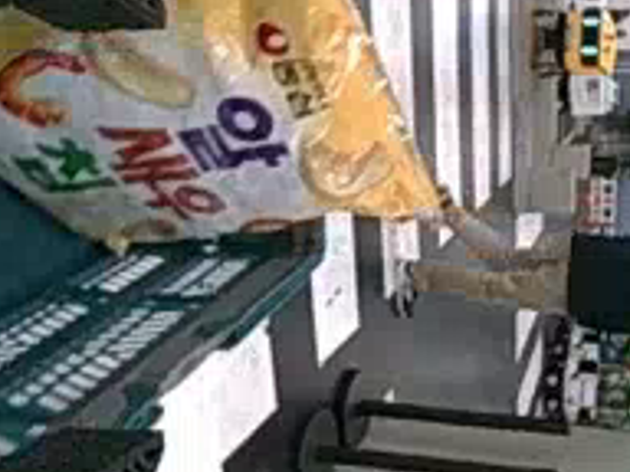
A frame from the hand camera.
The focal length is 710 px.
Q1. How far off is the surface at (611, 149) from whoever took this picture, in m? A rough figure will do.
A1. 11.4

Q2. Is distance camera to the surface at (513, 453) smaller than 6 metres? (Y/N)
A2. Y.

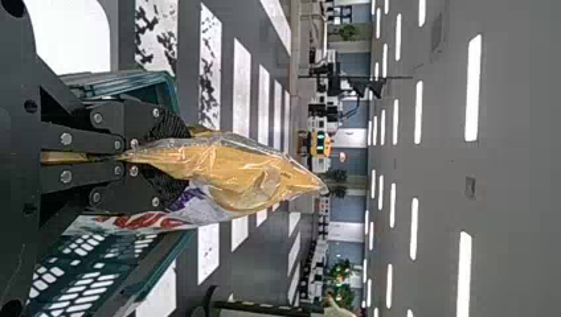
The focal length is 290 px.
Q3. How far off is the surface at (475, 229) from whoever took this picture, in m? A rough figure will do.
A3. 3.3

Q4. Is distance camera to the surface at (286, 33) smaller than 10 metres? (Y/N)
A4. Y.

